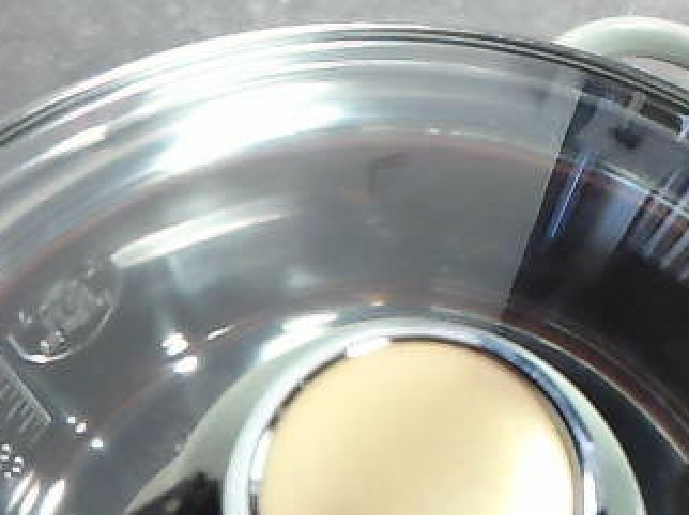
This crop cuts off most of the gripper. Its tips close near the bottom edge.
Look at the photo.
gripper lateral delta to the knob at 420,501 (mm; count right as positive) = -3
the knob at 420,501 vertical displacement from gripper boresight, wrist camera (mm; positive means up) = 8
